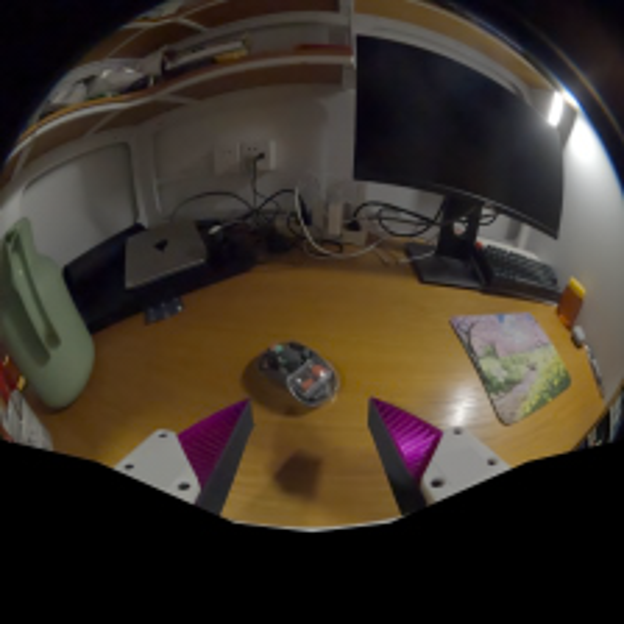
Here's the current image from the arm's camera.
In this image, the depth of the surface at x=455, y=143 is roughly twenty-nine centimetres.
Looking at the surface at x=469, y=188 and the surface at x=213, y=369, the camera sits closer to the surface at x=213, y=369.
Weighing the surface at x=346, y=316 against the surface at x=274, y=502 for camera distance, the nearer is the surface at x=274, y=502.
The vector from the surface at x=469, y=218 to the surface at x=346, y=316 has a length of forty-one centimetres.
